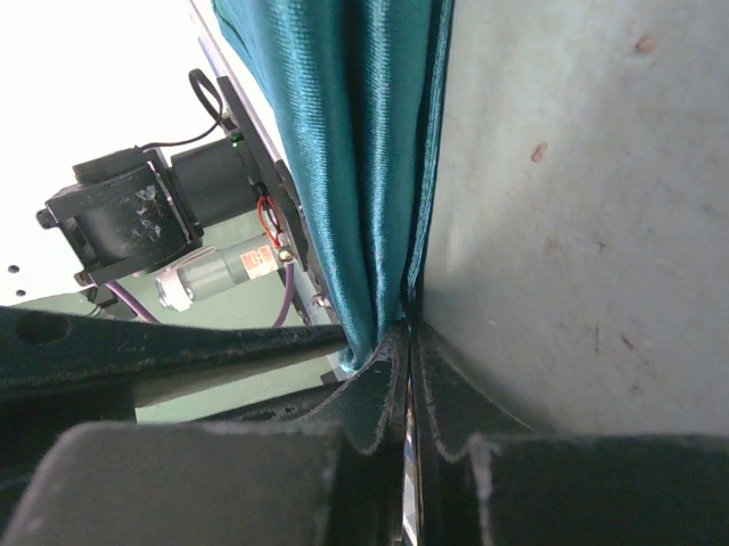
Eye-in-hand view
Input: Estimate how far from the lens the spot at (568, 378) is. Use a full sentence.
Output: The spot at (568, 378) has a depth from the camera of 7.9cm.
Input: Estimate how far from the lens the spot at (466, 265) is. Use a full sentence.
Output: The spot at (466, 265) has a depth from the camera of 10.7cm.
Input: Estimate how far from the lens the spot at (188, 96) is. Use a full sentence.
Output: The spot at (188, 96) has a depth from the camera of 67.7cm.
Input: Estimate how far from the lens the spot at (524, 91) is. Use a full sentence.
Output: The spot at (524, 91) has a depth from the camera of 6.9cm.
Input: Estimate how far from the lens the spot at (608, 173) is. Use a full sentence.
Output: The spot at (608, 173) has a depth from the camera of 5.7cm.
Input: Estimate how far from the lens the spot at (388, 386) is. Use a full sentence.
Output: The spot at (388, 386) has a depth from the camera of 9.3cm.
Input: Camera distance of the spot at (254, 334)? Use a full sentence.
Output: The distance from the camera to the spot at (254, 334) is 13.5cm.
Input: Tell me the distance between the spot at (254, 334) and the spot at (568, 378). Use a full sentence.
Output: A straight line from the spot at (254, 334) to the spot at (568, 378) would be 8.5cm long.
